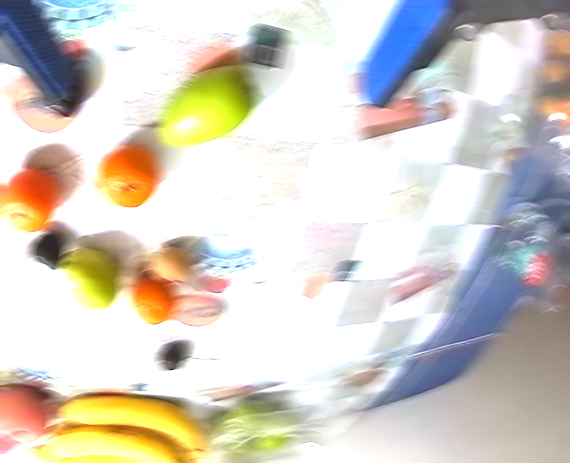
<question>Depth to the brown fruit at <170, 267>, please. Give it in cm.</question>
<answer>22.0 centimeters</answer>
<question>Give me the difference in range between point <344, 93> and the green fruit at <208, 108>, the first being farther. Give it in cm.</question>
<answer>5.2 centimeters</answer>
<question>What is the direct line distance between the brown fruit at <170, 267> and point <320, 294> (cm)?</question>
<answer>14.6 centimeters</answer>
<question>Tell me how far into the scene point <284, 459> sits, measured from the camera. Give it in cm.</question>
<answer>43.7 centimeters</answer>
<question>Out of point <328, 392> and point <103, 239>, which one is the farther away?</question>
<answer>point <328, 392></answer>
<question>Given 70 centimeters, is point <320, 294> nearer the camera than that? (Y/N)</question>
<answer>Y</answer>
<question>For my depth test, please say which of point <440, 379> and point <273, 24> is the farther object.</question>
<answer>point <440, 379></answer>
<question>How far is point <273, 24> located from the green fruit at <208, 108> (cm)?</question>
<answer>6.7 centimeters</answer>
